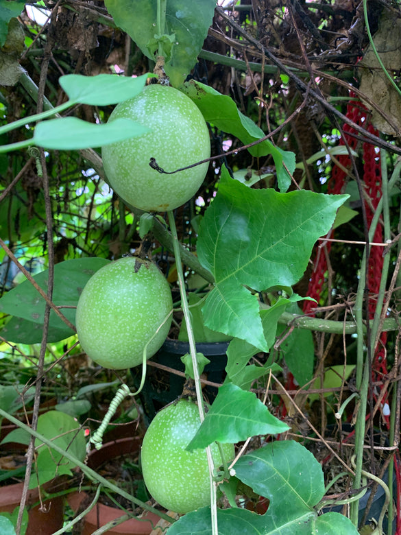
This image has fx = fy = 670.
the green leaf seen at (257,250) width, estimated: 0.09m
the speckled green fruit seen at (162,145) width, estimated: 0.06m
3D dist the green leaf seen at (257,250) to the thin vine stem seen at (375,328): 0.13m
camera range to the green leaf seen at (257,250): 0.41m
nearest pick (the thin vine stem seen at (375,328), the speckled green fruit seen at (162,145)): the speckled green fruit
